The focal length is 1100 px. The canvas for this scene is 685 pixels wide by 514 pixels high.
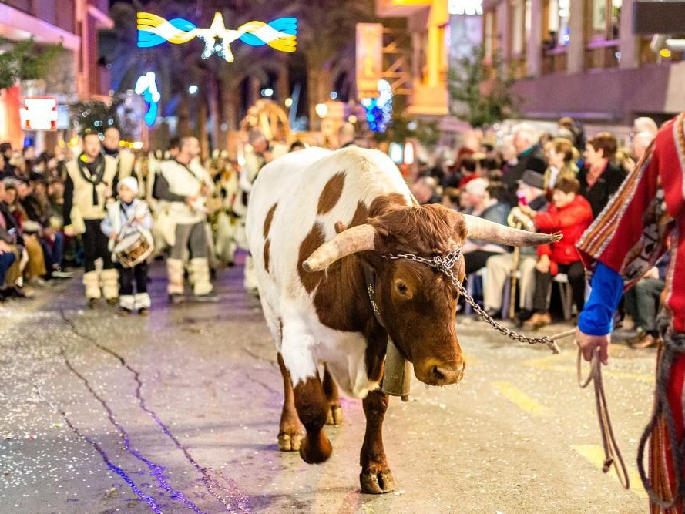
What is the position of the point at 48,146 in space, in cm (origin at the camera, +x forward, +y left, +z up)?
(2882, 772, 292)

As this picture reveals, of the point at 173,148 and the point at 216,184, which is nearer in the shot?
the point at 173,148

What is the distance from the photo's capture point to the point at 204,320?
461 inches

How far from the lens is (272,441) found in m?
6.87

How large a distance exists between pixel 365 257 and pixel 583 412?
3018 millimetres

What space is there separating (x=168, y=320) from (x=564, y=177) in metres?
4.40

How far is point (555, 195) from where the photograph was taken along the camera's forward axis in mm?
10732

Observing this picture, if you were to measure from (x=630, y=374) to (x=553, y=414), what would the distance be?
5.13 feet

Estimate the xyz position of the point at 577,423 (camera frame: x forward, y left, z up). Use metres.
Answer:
(7.34, -1.57, -1.11)

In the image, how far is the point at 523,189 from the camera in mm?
11427

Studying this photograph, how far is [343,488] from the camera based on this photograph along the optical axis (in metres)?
5.89

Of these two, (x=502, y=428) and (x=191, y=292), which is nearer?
(x=502, y=428)

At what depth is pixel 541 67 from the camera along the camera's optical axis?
85.9ft

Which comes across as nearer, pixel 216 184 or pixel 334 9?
pixel 216 184

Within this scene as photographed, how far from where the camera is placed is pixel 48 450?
6.64m

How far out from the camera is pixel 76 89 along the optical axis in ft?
94.7

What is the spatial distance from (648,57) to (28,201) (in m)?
11.3

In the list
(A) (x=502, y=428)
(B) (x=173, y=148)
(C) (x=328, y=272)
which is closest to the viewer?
(C) (x=328, y=272)

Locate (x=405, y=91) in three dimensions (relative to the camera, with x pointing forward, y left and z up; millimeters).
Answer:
(42162, -2428, 6366)

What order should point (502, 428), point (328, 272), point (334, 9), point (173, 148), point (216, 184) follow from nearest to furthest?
point (328, 272), point (502, 428), point (173, 148), point (216, 184), point (334, 9)

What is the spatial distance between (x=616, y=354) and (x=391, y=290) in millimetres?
5249

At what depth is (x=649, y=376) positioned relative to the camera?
882 cm

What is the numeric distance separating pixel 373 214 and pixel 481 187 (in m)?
6.39
